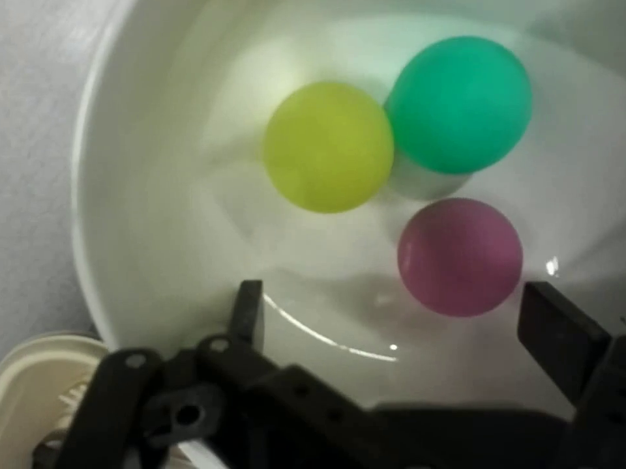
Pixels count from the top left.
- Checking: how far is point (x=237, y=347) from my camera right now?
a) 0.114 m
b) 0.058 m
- a)
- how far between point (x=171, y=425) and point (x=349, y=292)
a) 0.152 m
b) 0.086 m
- b)
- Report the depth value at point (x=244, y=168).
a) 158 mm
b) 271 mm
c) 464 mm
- a)
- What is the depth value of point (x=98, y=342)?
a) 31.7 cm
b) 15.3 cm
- b)
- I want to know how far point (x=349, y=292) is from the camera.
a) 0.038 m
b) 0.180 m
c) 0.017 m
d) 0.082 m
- b)
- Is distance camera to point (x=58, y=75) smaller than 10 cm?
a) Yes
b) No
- b)
